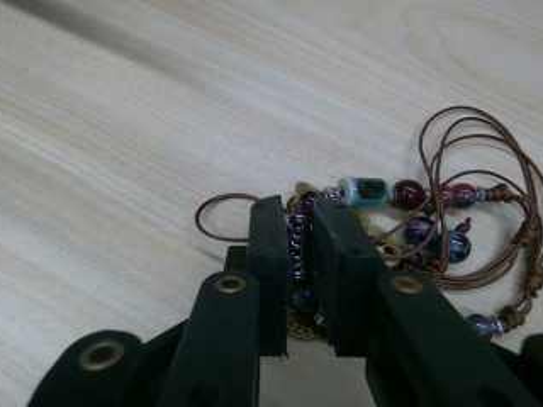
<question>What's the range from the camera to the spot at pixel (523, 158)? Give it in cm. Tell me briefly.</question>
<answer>Somewhere near 12.6 cm.</answer>
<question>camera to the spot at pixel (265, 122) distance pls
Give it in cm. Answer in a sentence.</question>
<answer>It's about 13.1 cm away.</answer>
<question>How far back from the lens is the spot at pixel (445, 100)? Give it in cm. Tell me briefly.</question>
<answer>About 13.7 cm from the camera.</answer>
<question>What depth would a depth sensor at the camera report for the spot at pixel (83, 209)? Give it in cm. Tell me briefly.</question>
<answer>11.9 cm or so.</answer>
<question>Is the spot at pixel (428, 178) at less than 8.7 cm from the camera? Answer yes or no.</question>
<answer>no</answer>
